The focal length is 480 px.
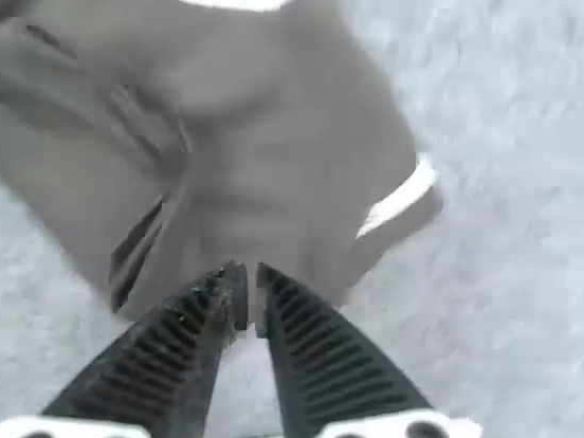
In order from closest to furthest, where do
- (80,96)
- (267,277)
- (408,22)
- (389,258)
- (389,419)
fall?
(389,419) → (267,277) → (80,96) → (408,22) → (389,258)

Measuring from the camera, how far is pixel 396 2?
0.579ft

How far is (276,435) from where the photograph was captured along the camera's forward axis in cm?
24.3

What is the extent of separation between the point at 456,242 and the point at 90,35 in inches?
6.70

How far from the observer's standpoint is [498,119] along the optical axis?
20.2 cm

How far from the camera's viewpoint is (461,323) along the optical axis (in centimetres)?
23.9

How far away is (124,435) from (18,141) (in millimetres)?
130

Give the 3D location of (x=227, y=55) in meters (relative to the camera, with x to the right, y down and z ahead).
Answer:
(-0.022, -0.057, 0.167)

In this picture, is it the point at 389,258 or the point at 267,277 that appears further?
the point at 389,258

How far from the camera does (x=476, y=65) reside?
19.1 centimetres

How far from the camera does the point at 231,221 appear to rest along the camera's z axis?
0.186 metres

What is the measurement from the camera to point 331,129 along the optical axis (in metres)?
0.186

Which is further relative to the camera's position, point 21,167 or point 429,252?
point 429,252

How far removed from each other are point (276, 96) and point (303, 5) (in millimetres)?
33

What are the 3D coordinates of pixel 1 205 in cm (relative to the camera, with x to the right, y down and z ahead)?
(-10.9, -0.5, 17.7)

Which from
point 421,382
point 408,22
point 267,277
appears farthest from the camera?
point 421,382

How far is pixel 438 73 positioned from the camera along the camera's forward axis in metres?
0.190

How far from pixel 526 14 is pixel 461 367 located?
0.166 m

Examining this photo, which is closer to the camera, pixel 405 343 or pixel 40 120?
pixel 40 120

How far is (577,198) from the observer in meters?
0.225

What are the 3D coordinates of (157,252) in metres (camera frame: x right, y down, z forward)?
(-0.051, 0.012, 0.178)

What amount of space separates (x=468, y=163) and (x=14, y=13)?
17.7 centimetres

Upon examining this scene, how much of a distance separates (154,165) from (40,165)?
0.130 ft
